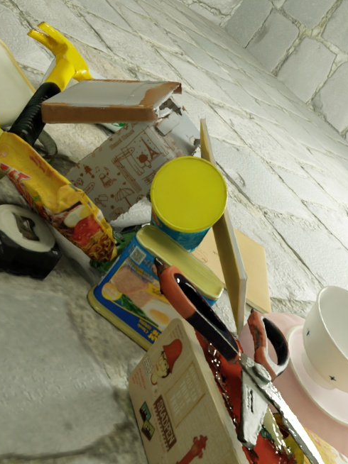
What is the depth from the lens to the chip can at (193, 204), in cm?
69.5
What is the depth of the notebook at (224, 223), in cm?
73.5
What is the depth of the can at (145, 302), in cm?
61.4
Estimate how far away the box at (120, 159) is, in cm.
77.0
